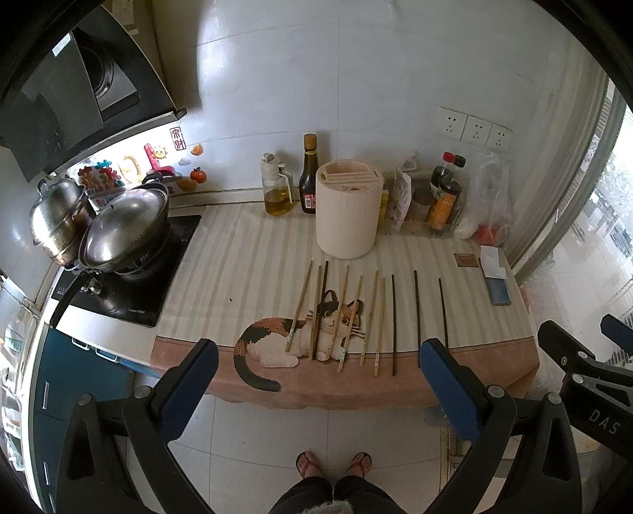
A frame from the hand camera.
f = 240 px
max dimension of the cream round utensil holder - 18 centimeters
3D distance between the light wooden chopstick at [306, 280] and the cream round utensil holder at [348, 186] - 18 centimeters
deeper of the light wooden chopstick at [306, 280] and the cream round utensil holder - the light wooden chopstick
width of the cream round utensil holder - 10 centimeters
